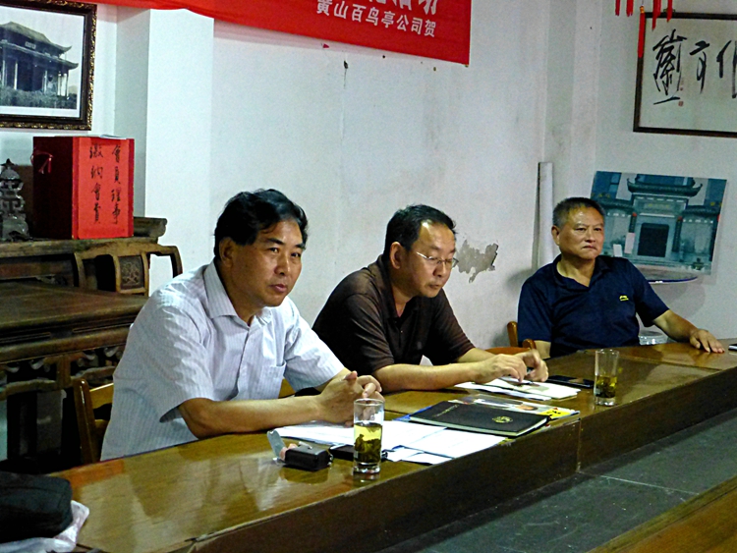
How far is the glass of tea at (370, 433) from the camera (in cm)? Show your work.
Opposite edges: (369, 398), (367, 477)
Real size ~ 14.9 cm
Size in pixels = sqrt((369 - 367)**2 + (477 - 398)**2) = 79 px
Focal length ~ 1400 px
Distance from the camera = focal length * real size / size in pixels = 1400 * 14.9 / 79 = 264.1 cm
